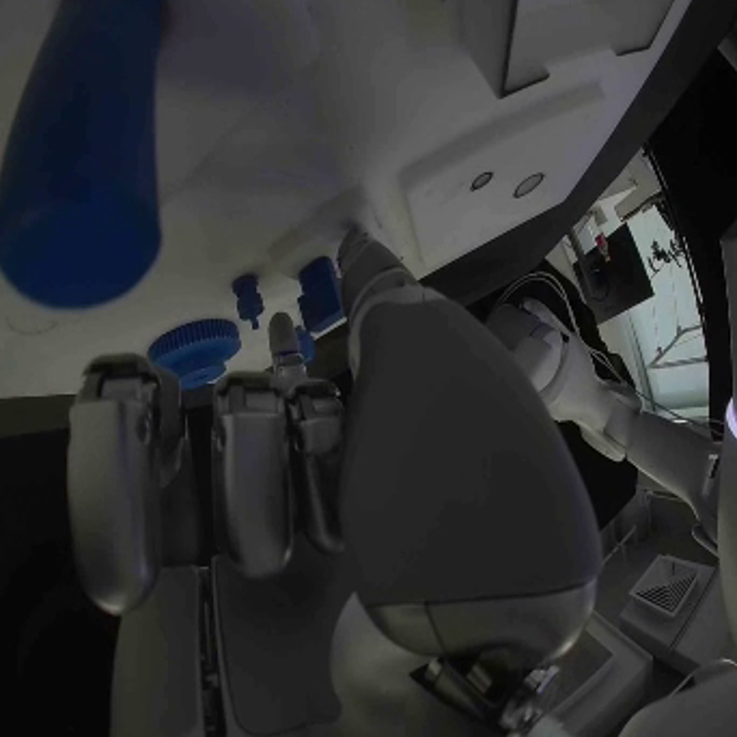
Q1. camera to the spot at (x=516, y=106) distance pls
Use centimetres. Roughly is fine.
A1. about 10 cm

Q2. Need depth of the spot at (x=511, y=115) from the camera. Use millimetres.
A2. about 100 mm

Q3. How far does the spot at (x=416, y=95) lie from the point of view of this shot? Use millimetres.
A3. about 80 mm

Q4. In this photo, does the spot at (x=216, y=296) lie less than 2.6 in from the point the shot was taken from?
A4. no

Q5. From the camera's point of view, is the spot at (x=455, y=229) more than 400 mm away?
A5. no

